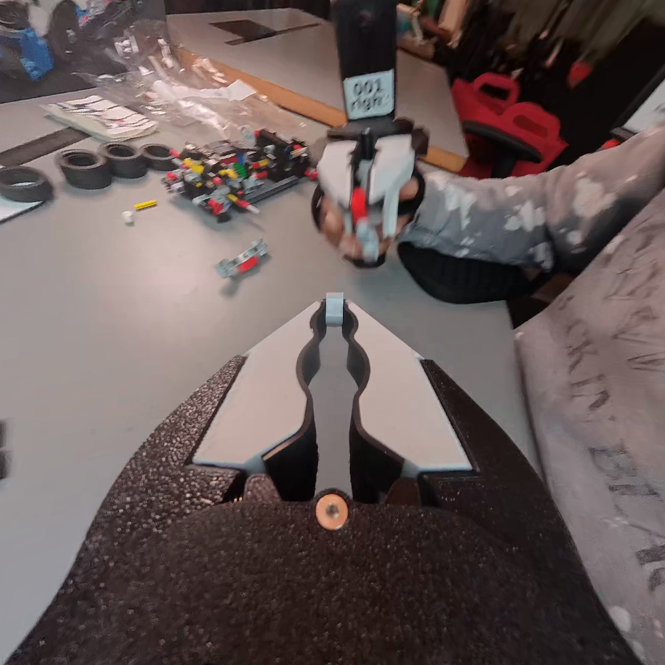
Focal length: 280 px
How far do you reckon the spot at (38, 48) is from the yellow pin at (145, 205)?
29.2 centimeters
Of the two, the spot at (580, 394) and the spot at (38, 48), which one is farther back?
the spot at (38, 48)
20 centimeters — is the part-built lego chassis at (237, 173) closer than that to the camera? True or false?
false
